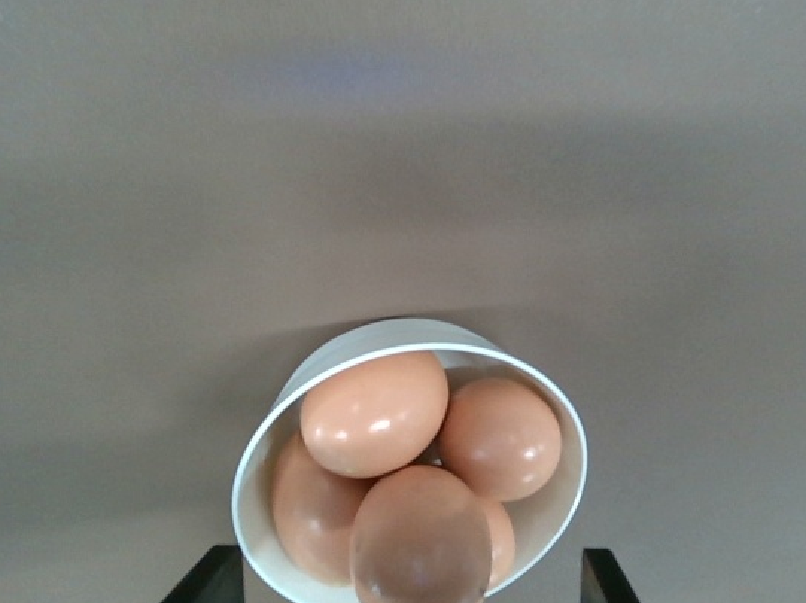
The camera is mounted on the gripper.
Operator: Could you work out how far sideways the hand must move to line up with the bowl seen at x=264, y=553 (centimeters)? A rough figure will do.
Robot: left by 5 cm
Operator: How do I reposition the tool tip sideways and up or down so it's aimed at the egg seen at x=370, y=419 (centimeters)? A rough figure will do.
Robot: left by 1 cm / up by 4 cm
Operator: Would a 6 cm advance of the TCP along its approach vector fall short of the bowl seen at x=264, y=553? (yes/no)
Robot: no
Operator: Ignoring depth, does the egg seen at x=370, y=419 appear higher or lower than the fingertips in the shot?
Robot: higher
